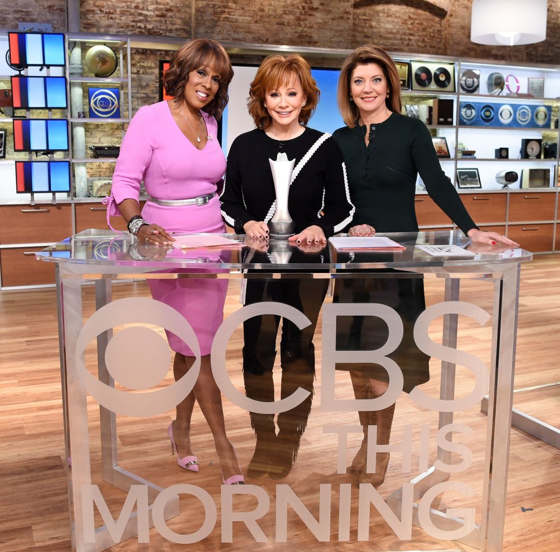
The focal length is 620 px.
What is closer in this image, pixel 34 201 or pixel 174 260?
pixel 174 260

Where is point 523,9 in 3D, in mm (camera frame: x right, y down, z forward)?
(1917, -2104, 4879)

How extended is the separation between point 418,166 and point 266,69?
1.98ft

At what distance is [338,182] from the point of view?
206 centimetres

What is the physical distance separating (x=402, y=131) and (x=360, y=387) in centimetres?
89

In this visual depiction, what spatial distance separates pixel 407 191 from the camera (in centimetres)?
213

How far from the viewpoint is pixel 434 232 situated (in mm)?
2145

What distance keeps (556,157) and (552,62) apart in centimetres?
139

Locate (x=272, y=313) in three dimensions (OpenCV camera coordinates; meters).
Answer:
(-0.02, 0.10, 1.69)

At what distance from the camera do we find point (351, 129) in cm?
217

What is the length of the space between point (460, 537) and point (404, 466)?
0.95 ft

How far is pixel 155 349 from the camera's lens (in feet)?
5.46

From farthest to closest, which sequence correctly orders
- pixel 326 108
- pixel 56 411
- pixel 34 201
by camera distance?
pixel 326 108
pixel 34 201
pixel 56 411

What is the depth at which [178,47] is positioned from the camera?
6031mm

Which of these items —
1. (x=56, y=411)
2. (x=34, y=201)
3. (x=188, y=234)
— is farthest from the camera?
(x=34, y=201)

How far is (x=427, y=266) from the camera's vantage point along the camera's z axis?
5.36 ft

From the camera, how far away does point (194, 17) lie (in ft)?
20.5

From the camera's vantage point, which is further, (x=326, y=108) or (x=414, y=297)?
(x=326, y=108)

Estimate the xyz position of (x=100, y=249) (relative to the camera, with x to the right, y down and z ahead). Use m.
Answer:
(-0.50, -0.08, 1.74)

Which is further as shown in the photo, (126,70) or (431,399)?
(126,70)

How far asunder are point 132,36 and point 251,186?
407cm

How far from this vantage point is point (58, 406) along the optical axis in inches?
116

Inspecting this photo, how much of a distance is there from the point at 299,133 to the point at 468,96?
18.1 feet
